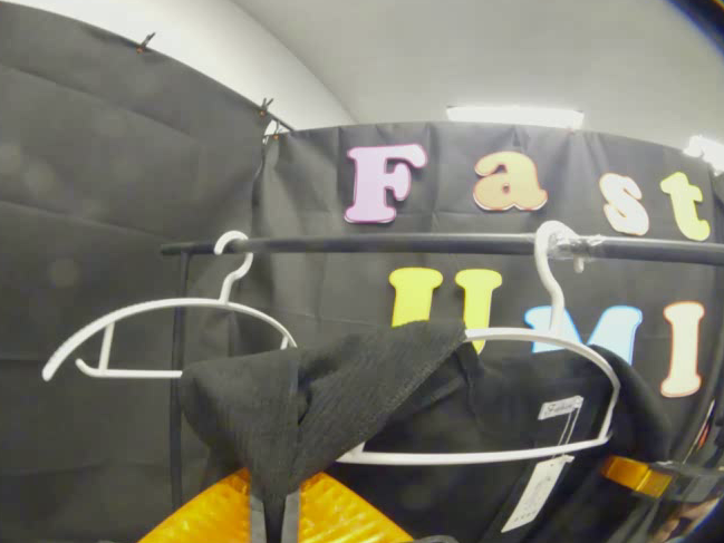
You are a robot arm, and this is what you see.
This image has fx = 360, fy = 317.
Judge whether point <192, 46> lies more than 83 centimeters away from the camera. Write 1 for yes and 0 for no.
1

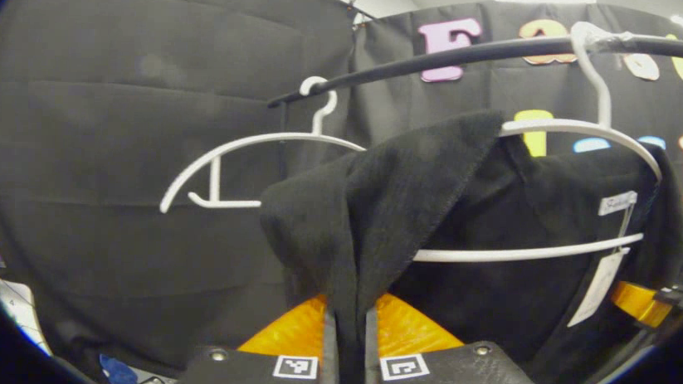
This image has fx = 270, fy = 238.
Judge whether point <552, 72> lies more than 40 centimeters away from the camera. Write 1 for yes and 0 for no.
1

